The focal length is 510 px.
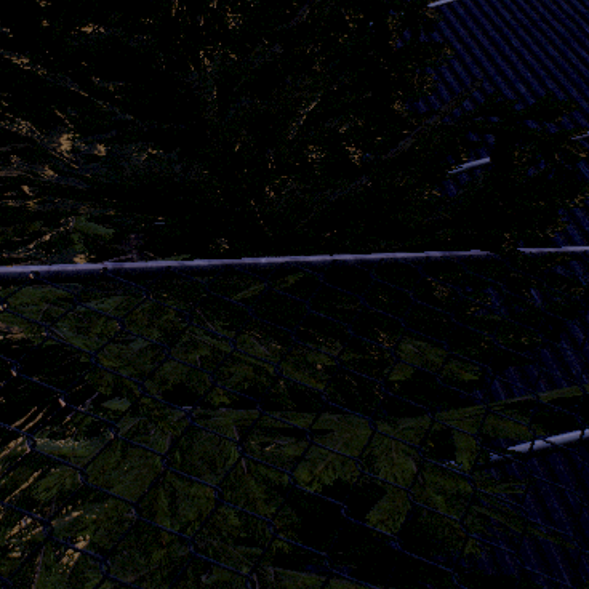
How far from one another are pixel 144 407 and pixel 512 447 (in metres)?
4.43

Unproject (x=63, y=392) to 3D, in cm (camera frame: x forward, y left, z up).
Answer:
(96, 44, -19)

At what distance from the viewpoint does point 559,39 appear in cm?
750

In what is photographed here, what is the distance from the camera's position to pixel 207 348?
7.51 feet

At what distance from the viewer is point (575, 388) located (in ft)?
8.63

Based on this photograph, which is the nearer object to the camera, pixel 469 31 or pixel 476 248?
pixel 476 248

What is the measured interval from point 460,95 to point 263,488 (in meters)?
1.49

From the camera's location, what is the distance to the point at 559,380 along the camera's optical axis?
559cm

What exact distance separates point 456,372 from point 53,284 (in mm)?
1498

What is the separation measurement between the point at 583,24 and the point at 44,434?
879cm

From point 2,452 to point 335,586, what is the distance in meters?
1.73

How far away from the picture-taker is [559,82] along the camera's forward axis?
7.08 m

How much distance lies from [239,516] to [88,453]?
0.94m

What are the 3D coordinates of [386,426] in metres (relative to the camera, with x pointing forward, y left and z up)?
(2.57, -0.39, -0.58)

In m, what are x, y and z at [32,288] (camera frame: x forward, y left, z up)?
(2.77, 1.50, 0.03)

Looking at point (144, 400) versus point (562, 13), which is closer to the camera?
point (144, 400)

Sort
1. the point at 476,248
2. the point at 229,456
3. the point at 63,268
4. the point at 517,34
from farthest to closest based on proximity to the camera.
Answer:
1. the point at 517,34
2. the point at 229,456
3. the point at 476,248
4. the point at 63,268

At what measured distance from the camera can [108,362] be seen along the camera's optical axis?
1.64 metres

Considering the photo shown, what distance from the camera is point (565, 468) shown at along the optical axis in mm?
5341

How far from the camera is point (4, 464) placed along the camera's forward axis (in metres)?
2.40

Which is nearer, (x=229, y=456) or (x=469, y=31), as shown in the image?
(x=229, y=456)

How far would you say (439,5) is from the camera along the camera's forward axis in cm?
787

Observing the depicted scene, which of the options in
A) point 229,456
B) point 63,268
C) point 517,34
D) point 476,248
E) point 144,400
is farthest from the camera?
point 517,34
